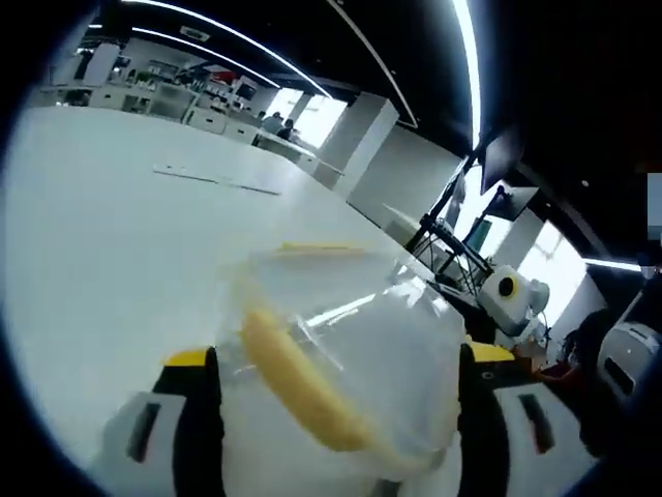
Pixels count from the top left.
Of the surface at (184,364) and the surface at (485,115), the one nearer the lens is the surface at (184,364).
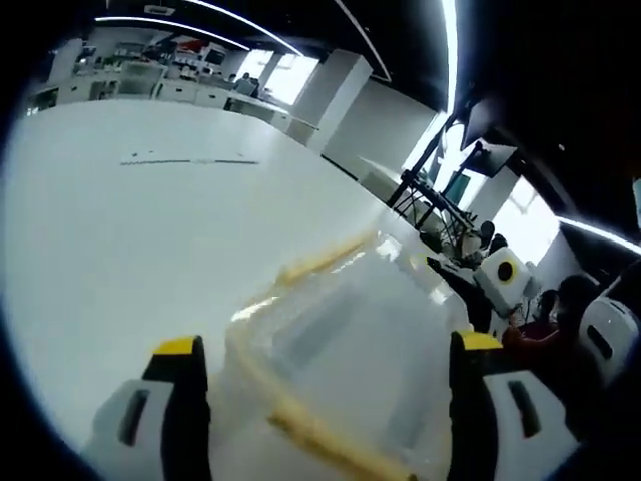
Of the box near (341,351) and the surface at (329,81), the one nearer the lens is the box near (341,351).
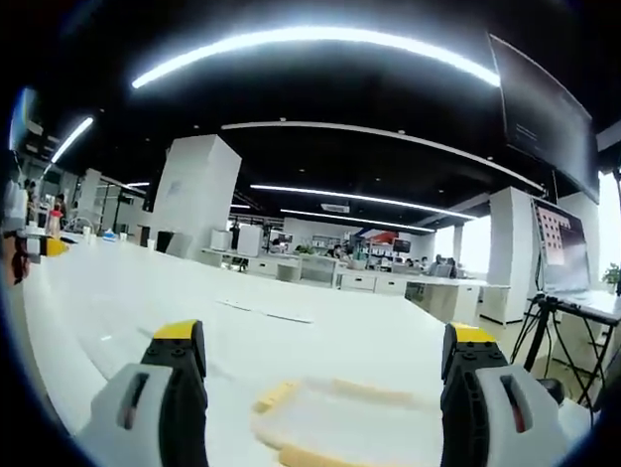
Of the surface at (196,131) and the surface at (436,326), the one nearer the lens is the surface at (436,326).
